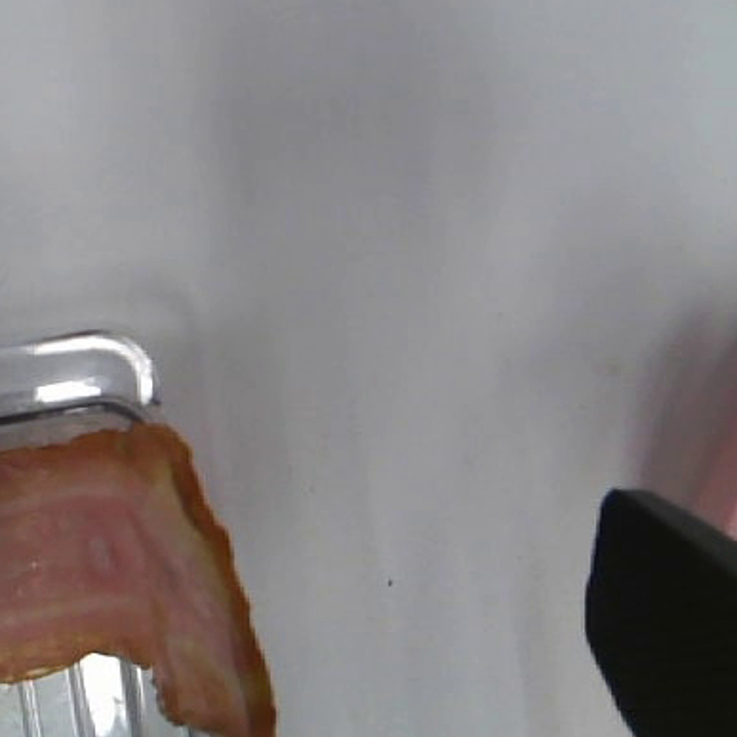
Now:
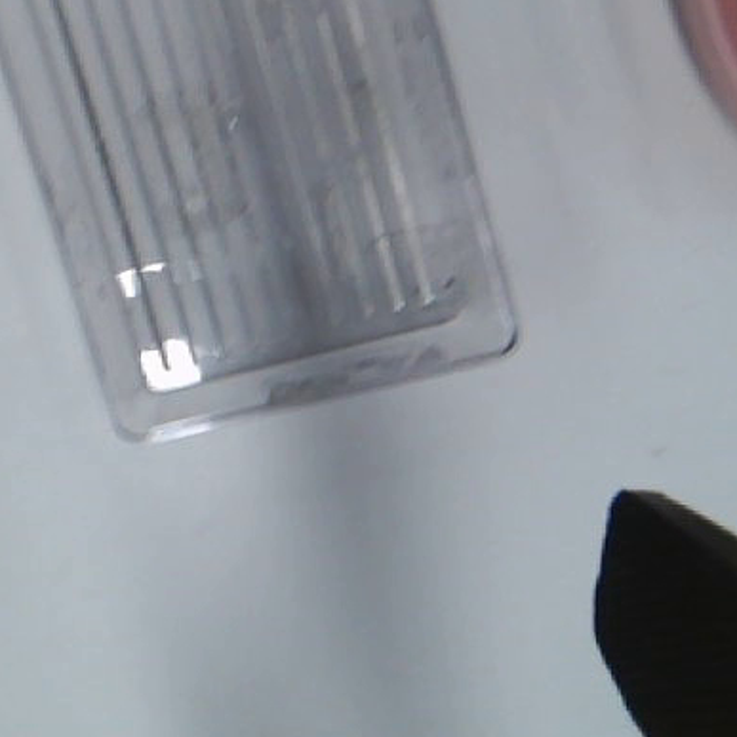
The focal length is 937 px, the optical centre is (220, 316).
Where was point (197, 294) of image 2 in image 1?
out of view
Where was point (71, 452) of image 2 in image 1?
out of view
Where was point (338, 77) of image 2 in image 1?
out of view
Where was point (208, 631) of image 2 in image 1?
out of view
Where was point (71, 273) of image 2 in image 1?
out of view
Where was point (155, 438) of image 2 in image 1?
out of view
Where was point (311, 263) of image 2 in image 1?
out of view
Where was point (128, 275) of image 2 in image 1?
out of view
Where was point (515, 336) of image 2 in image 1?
out of view
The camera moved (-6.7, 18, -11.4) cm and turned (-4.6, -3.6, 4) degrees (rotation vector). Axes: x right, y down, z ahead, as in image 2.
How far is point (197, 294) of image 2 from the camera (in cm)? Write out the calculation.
Same point in image 1: out of view, so can't triangulate
Depth ≈ 33.7 cm
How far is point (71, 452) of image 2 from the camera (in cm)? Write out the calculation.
Same point in image 1: out of view, so can't triangulate
Depth ≈ 34.4 cm
